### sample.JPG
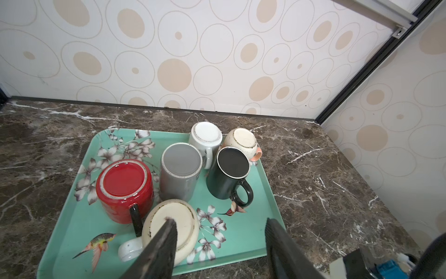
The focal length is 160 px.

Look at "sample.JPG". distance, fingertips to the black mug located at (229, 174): 9.1 inches.
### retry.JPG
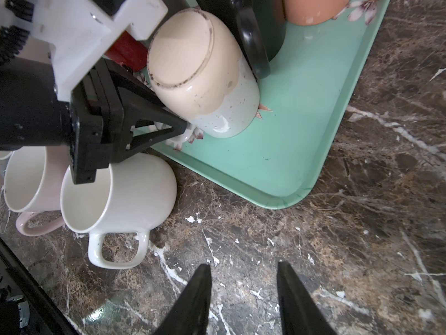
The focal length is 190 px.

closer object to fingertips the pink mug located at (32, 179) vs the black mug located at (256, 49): The black mug.
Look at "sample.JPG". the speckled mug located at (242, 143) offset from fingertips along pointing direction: 11.4 inches.
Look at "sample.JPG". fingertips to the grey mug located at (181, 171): 7.6 inches.
